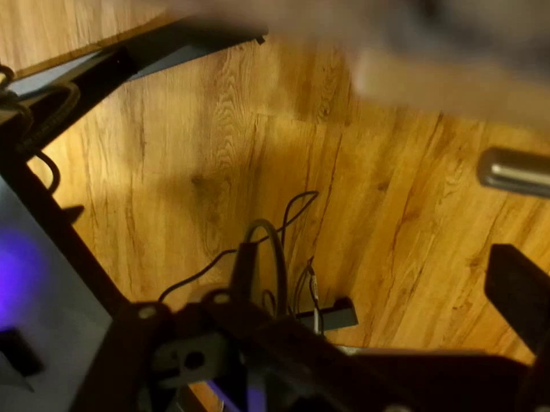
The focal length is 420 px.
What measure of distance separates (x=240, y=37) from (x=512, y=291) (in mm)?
720

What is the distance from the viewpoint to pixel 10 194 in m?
0.17

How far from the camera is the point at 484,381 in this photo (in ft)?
0.28

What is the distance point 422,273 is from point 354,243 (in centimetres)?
20.5

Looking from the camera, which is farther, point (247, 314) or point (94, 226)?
point (94, 226)

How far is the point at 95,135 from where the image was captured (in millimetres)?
927

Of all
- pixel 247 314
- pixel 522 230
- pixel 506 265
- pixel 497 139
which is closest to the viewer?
pixel 247 314

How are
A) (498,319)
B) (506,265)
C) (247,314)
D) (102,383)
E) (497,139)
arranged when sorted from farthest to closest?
(498,319) → (497,139) → (506,265) → (247,314) → (102,383)

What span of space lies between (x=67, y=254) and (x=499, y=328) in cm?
126.9

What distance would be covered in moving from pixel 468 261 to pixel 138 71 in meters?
0.88

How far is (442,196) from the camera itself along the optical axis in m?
0.95

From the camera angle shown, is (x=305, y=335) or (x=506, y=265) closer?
(x=305, y=335)

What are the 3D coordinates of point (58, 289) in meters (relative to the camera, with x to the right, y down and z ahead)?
(-0.098, 0.038, 0.196)

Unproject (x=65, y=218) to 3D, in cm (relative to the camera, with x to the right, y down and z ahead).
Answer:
(-8.9, 0.6, 18.5)

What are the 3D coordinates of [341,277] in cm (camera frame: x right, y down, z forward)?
(17.5, 18.9, 110.1)

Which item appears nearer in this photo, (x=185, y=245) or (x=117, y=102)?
(x=117, y=102)

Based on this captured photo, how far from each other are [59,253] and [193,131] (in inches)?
29.47

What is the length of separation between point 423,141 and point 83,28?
2.294 feet

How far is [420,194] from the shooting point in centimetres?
94.8

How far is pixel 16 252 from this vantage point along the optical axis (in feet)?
0.60

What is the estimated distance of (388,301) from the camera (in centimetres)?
113.7

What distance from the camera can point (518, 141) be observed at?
2.821 ft

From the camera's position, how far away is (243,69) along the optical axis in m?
0.82
